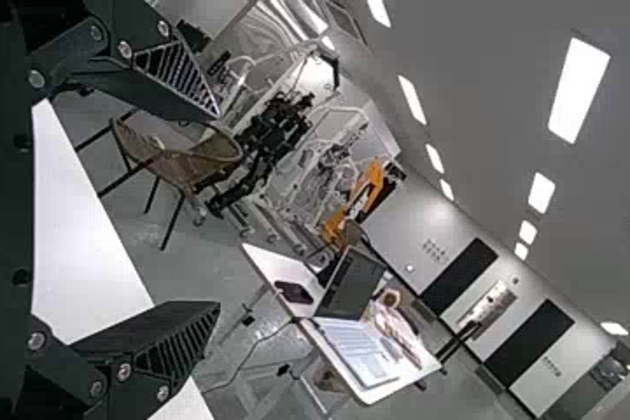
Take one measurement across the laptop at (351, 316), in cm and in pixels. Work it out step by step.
Actual span ≈ 34.1 cm
Edge pixels: (343, 253), (360, 380)
Span in pixels = √((360 - 343)² + (380 - 253)²) = 128 px
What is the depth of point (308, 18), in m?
5.92
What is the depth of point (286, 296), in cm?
106.9
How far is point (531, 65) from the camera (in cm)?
306.7
